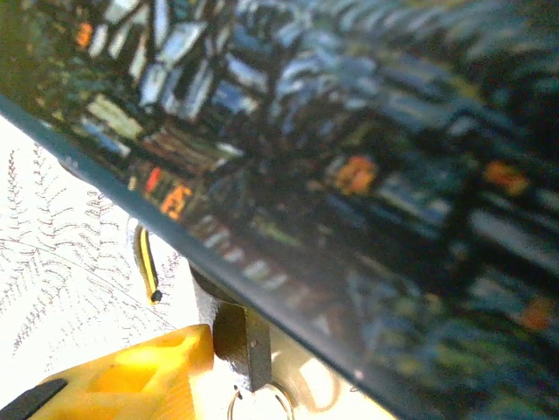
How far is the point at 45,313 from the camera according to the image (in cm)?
14.8

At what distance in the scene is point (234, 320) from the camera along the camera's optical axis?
9.2cm

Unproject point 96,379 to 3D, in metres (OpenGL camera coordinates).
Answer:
(-0.035, -0.032, -0.064)

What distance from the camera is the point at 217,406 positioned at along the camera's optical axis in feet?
0.374

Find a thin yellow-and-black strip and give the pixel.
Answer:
(144, 262)

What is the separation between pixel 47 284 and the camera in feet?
0.486

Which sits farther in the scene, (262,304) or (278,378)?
(278,378)

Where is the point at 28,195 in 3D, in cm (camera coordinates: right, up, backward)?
(-11.8, 0.7, -15.6)

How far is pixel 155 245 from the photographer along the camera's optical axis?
0.127m

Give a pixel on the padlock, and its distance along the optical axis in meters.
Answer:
(240,346), 0.092 meters

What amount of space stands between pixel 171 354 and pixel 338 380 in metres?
0.053

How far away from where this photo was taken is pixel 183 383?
6.7cm

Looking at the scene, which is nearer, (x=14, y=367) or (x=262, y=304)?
(x=262, y=304)

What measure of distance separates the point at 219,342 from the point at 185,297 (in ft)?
0.098

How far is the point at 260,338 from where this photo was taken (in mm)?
95

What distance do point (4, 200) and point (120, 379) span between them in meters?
0.141

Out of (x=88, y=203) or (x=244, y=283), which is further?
(x=88, y=203)

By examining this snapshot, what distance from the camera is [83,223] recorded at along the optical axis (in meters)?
0.142

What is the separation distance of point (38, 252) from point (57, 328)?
35mm
